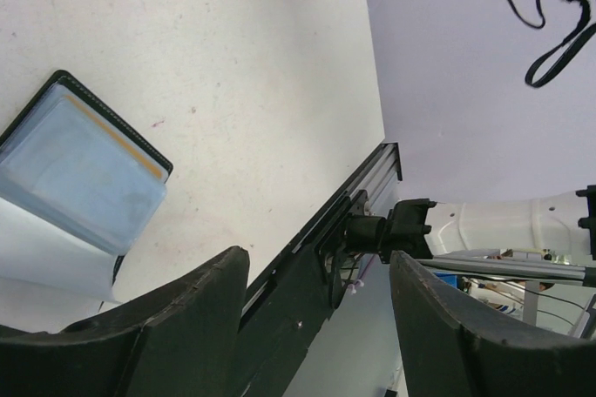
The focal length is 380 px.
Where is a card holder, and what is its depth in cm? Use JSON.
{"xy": [58, 200], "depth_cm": 22.9}
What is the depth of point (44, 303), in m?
0.236
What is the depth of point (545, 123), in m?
0.686
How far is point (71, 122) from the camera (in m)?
0.234
